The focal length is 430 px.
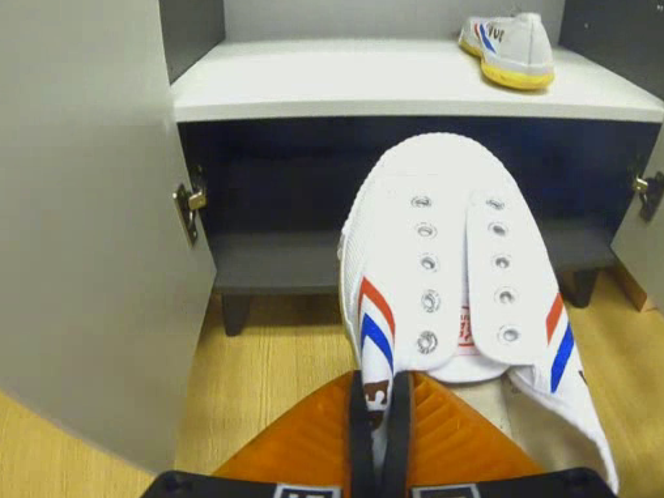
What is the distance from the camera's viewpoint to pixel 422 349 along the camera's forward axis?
14.1 centimetres

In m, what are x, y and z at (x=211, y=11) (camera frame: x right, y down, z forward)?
(-0.160, -0.321, 0.420)

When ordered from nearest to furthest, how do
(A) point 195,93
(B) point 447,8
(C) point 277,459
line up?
(C) point 277,459, (A) point 195,93, (B) point 447,8

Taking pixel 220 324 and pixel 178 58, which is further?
pixel 220 324

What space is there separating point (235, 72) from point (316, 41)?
16.6cm

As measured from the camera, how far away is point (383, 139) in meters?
0.615

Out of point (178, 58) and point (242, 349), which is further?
point (242, 349)

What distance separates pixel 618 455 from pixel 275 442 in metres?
0.497

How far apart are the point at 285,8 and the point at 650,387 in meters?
0.775

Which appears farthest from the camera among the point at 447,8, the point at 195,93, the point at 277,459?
the point at 447,8

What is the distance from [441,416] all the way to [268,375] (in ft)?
1.359

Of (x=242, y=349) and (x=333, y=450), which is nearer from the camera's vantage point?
(x=333, y=450)

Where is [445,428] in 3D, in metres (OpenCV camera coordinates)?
(0.028, 0.056, 0.101)

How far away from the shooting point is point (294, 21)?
481 mm

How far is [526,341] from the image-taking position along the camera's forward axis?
136mm

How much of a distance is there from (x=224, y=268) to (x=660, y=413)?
23.50 inches

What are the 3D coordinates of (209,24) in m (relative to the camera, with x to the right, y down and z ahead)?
(-0.159, -0.301, 0.424)

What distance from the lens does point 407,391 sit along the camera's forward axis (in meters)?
0.122

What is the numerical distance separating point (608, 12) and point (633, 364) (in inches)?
21.68

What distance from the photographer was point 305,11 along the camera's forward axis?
0.468 meters

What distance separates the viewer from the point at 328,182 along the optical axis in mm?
570

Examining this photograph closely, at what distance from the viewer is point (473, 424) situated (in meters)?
0.100

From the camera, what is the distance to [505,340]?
13.8 cm
